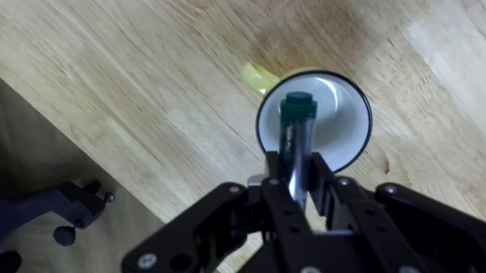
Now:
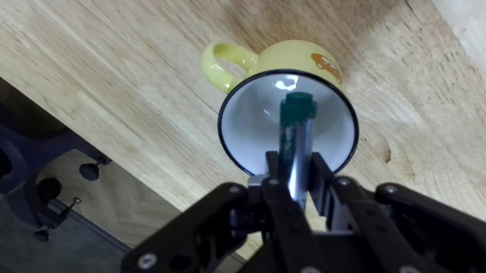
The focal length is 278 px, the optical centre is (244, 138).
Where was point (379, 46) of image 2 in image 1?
[372, 72]
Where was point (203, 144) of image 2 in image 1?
[221, 165]
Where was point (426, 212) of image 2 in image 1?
on the gripper
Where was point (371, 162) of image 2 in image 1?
[373, 174]
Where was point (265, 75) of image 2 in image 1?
[299, 75]
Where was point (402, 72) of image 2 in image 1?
[391, 92]
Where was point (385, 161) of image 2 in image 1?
[385, 172]
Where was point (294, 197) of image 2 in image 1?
moved
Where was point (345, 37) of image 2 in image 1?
[345, 65]
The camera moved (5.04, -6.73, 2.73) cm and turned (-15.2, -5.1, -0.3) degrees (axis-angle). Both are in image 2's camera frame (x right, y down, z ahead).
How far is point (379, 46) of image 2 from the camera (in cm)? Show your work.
Match in image 1: (372, 72)
Lens distortion: small
With the camera's turn undone = (372, 72) rotated by (15.2, 5.1, 0.3) degrees = (421, -18)
Disparity in y = -18 - 46 = -64 px
Pixels from centre = -18 - 138 = -156 px
Depth = (focal length · move down - pixels from centre · move ahead) / disparity = (278 · (-6.73) - (-156) · 2.73) / (-64) = (-1870.94 - (-425.88)) / (-64) = -1445.06 / (-64) = 22.6 cm
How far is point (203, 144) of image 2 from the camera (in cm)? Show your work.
Match in image 1: (221, 165)
Lens distortion: small
With the camera's turn undone = (221, 165) rotated by (15.2, 5.1, 0.3) degrees = (246, 91)
Disparity in y = 91 - 144 = -53 px
Pixels from centre = 91 - 138 = -47 px
Depth = (focal length · move down - pixels from centre · move ahead) / disparity = (278 · (-6.73) - (-47) · 2.73) / (-53) = (-1870.94 - (-128.31)) / (-53) = -1742.63 / (-53) = 32.9 cm
